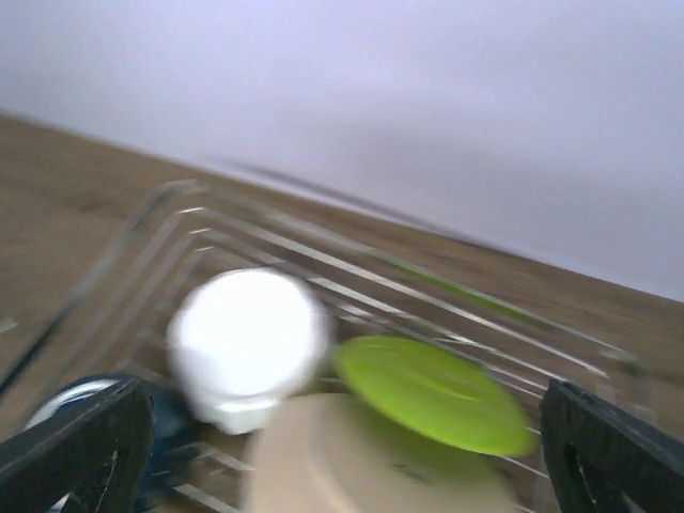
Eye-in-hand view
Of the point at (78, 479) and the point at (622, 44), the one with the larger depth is the point at (622, 44).
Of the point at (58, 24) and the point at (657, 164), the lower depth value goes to the point at (657, 164).
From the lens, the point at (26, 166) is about 486 mm away.
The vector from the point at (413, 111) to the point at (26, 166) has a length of 453 mm.
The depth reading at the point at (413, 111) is 344 mm.
